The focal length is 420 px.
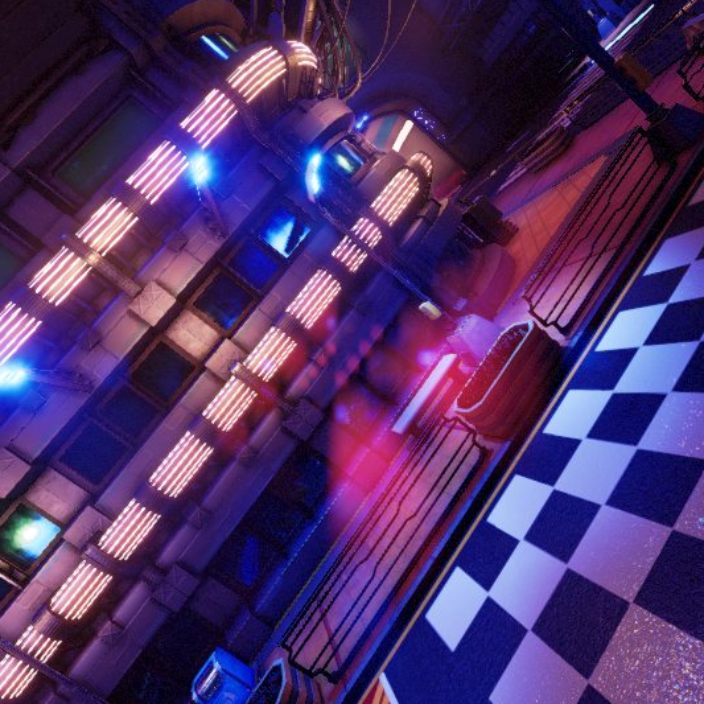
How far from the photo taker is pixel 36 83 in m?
9.75

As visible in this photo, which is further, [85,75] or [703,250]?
[85,75]

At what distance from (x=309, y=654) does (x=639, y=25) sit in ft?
109

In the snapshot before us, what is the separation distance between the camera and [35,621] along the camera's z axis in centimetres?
843

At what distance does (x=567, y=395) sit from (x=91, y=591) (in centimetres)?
1047

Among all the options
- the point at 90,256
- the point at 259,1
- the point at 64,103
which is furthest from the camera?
the point at 259,1

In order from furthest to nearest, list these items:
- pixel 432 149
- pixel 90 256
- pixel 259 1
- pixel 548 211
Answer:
pixel 432 149, pixel 259 1, pixel 548 211, pixel 90 256

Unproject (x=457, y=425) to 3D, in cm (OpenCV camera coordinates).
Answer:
(240, 171, 977)

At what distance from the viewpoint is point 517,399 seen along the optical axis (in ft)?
26.0

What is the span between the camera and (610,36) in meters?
28.9

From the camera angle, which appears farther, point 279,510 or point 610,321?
point 279,510

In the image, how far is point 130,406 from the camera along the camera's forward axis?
1061 cm

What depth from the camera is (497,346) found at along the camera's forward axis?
8.55 m

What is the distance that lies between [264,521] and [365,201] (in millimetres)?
9099

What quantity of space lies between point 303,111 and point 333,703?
44.6 feet

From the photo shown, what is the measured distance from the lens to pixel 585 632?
15.2 feet

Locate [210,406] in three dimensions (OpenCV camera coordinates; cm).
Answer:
(-332, 128, 970)

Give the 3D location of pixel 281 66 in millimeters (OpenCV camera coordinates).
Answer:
(-1863, -7466, 11207)

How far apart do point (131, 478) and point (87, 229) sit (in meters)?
5.85

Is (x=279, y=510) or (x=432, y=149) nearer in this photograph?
(x=279, y=510)

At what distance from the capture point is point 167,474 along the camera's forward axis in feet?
30.5

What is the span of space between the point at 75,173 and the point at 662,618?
14.0m

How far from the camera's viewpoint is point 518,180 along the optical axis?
22.4 metres
